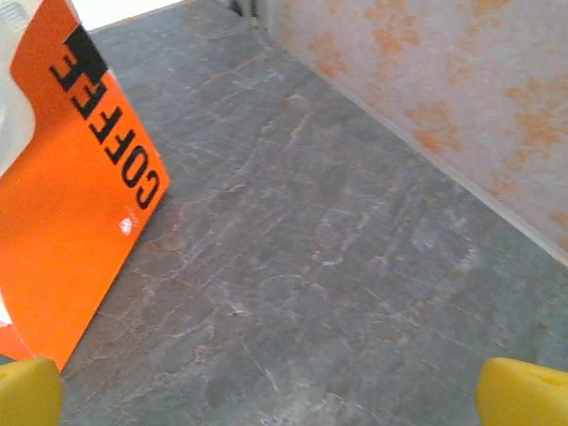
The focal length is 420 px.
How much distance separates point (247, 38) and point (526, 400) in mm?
386

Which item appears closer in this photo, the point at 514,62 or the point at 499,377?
the point at 499,377

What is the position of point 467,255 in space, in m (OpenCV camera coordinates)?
(0.107, 0.025, 0.246)

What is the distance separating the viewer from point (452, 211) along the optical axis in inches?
10.50

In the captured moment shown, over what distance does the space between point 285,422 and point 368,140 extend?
201 millimetres

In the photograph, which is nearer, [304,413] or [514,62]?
[304,413]

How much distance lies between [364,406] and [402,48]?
11.00 inches

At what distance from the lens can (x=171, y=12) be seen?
1.420 ft

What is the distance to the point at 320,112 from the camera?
0.328 metres

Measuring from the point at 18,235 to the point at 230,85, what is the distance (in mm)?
228

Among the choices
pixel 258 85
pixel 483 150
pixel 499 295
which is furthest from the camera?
pixel 258 85

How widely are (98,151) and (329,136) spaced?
168mm

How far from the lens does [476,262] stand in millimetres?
243

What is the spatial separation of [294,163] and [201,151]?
6.7 centimetres

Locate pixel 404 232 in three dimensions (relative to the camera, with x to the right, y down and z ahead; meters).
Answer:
(0.073, 0.012, 0.256)

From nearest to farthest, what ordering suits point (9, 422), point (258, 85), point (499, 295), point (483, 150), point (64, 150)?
point (9, 422) < point (64, 150) < point (499, 295) < point (483, 150) < point (258, 85)

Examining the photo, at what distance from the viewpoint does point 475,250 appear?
0.814 ft

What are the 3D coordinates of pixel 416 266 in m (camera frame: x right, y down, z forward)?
(0.076, 0.031, 0.241)

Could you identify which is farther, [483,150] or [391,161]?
[483,150]

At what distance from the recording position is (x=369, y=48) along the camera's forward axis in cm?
37.7

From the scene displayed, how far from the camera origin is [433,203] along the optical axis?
10.65 inches

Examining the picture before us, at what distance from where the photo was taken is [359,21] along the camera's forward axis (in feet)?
1.221

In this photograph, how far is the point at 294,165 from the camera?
11.46 inches
